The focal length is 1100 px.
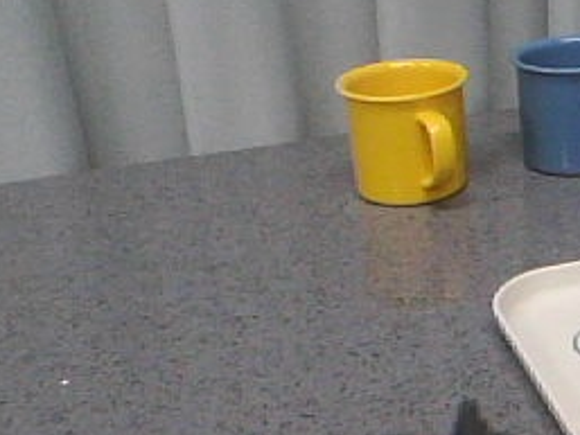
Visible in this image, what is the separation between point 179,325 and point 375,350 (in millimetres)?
104

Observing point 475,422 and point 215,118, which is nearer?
point 475,422

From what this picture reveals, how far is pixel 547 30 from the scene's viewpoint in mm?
775

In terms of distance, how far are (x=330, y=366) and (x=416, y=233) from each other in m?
0.142

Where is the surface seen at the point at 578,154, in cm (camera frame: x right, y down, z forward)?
(17.0, -3.8, 64.0)

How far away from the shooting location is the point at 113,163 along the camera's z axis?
2.574 feet

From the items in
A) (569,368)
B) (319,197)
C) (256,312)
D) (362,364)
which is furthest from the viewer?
(319,197)

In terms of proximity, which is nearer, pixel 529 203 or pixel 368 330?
pixel 368 330

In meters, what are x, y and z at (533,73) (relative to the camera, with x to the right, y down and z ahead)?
(0.142, -0.085, 0.637)

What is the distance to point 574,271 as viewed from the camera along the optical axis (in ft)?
1.671

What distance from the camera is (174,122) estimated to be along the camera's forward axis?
2.547 ft

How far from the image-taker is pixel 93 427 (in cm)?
46.8

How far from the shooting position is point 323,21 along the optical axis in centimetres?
76.2

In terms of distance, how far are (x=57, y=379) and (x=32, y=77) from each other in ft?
0.947

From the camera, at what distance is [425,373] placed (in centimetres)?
46.4

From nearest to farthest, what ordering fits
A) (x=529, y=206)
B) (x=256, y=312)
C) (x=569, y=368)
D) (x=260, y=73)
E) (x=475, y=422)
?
1. (x=475, y=422)
2. (x=569, y=368)
3. (x=256, y=312)
4. (x=529, y=206)
5. (x=260, y=73)

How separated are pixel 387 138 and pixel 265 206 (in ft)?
0.303

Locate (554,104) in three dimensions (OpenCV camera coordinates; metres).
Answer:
(0.153, -0.066, 0.634)

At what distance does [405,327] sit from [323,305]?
50 millimetres

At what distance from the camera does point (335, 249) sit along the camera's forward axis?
0.599 m

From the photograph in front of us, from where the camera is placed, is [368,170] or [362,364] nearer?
[362,364]

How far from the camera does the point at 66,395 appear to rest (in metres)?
0.495
